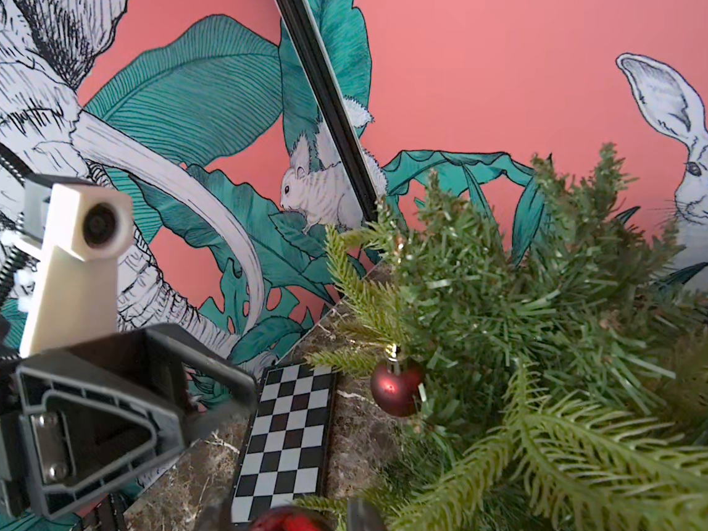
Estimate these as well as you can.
- larger camera distance the point at x=563, y=200 or the point at x=472, y=508: point at x=563, y=200
- front-most of the point at x=518, y=112, the point at x=386, y=145: point at x=518, y=112
- deeper object, the point at x=250, y=437 vs the point at x=213, y=267: point at x=213, y=267
- the point at x=618, y=439 depth estimate (cm): 14.1
- 3D dist the point at x=250, y=437 to the point at x=472, y=508 (cm): 53.2
- Distance (the point at x=563, y=200, the point at x=213, y=267) (cm): 60.7
- the point at x=518, y=112 ↔ the point at x=618, y=439 distance (cm): 52.4
